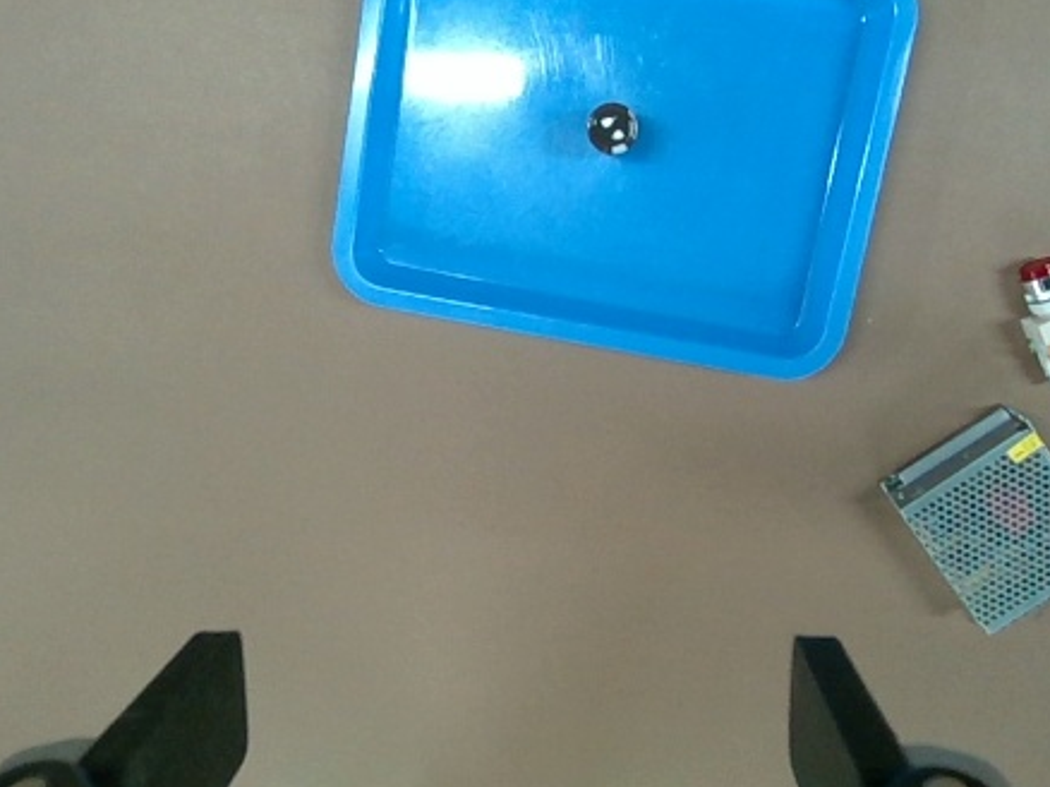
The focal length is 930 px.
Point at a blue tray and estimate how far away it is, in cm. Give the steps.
Location: (401, 267)
Opposite edges: (352, 80), (883, 176)
Span in the image = sqrt((883 - 352)**2 + (176 - 80)**2) = 540 px
Real span ~ 33.5 cm
Depth = focal length * real span / span in the image = 930 * 33.5 / 540 = 57.7 cm
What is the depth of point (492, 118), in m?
0.605
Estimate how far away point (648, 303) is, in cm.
62.2
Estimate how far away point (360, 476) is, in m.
0.654
